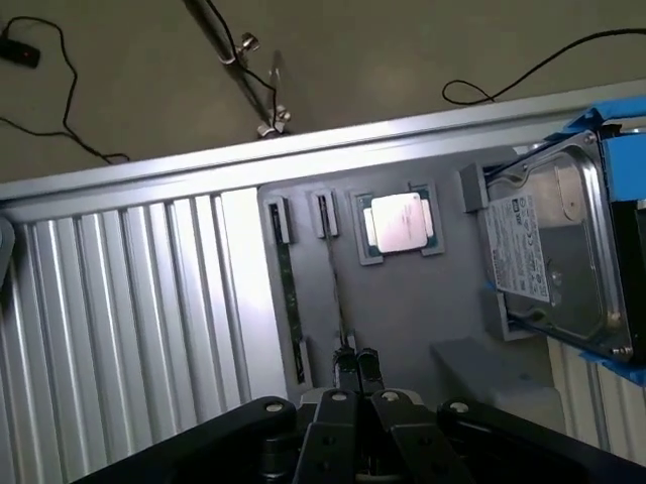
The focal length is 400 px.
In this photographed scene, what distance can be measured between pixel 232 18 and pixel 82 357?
115.6cm

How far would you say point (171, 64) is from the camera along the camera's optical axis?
1189 mm

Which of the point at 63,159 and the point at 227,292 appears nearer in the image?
the point at 227,292

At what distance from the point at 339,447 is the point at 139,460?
1.54 inches

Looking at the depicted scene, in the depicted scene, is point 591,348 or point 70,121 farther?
point 70,121

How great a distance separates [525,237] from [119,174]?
0.305m

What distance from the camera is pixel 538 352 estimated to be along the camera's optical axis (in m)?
0.307

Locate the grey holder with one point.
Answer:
[404,323]

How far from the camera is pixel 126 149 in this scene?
3.892 ft

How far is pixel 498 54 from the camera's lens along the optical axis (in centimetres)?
115.4

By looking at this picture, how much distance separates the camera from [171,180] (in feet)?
1.078

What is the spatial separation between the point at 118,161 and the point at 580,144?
1.269 m

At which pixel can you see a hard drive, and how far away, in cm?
(556,258), 19.7 cm

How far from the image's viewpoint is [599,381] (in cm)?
31.1

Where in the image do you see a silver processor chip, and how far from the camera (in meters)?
(399, 221), 0.297 meters

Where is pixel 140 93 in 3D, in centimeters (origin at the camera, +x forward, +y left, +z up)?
(119.0, 54.8, 46.3)

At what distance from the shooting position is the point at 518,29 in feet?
3.783

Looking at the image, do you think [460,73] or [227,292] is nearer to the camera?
[227,292]

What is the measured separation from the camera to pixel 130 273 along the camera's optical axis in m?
0.330

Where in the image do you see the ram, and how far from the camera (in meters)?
[289, 301], 0.294 meters

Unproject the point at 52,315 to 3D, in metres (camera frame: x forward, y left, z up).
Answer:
(0.330, 0.226, -0.058)
